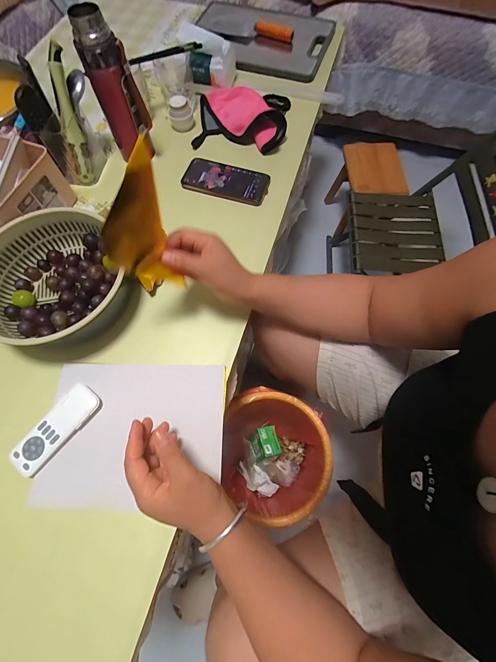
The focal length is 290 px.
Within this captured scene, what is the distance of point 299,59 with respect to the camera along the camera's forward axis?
71.8cm

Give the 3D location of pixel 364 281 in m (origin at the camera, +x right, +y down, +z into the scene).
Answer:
(0.168, -0.071, 0.413)

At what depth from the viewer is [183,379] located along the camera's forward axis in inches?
16.73

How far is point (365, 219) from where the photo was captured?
82.7cm

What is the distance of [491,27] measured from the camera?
35.34 inches

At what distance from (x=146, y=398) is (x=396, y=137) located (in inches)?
58.78

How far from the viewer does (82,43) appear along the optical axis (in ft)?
1.383

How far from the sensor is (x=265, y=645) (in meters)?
0.268

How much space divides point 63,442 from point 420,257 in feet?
2.917

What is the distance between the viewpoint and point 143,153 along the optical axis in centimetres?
27.0

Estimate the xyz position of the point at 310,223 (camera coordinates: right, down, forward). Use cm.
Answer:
(25.5, -43.7, 116.4)

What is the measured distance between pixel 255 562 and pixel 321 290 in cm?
33.0

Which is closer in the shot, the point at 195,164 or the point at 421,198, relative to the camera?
the point at 195,164

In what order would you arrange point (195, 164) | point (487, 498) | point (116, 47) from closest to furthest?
point (487, 498), point (116, 47), point (195, 164)

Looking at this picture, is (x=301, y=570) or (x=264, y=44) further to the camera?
(x=264, y=44)

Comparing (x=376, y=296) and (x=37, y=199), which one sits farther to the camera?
(x=37, y=199)

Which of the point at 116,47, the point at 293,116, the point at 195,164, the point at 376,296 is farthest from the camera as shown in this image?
the point at 293,116

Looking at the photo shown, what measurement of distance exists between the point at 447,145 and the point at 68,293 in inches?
60.84

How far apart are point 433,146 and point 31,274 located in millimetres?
1549

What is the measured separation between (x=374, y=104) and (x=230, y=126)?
0.872 meters

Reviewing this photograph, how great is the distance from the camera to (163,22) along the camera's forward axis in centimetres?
77.1

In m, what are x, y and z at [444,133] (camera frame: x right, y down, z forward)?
(0.804, -0.808, 1.172)

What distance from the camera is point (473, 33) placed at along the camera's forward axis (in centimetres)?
91.6
